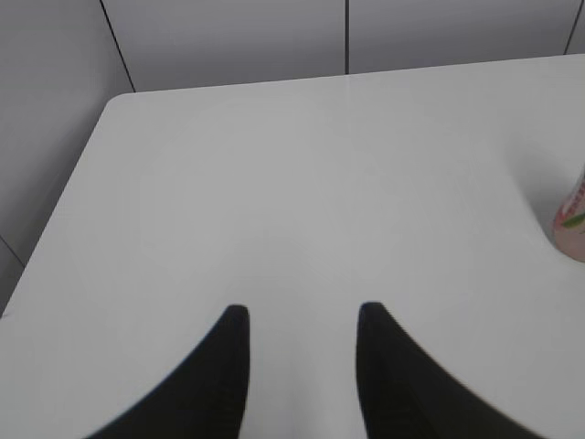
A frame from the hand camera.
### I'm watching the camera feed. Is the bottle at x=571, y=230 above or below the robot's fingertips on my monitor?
above

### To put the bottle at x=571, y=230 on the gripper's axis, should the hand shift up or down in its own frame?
down

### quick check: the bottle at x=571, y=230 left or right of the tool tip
right

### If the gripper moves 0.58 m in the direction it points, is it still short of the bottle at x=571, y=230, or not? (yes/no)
no

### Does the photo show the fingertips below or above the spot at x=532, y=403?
above

